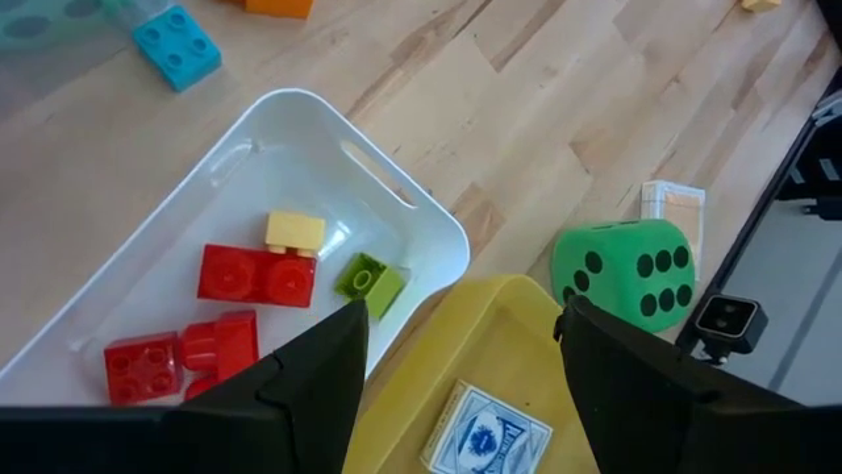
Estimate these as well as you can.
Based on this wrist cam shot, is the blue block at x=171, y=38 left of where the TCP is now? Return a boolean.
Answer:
true
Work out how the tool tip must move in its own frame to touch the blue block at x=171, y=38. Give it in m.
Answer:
0.151 m left, 0.081 m up, 0.161 m forward
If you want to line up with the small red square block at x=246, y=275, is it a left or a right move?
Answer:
left
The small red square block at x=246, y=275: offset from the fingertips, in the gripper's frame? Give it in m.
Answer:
0.107 m left, 0.041 m down, 0.114 m forward
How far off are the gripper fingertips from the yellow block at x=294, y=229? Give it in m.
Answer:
0.162 m
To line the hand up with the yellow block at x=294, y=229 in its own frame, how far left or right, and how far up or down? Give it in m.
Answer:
0.086 m left, 0.022 m down
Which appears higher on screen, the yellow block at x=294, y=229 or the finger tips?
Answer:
the yellow block at x=294, y=229
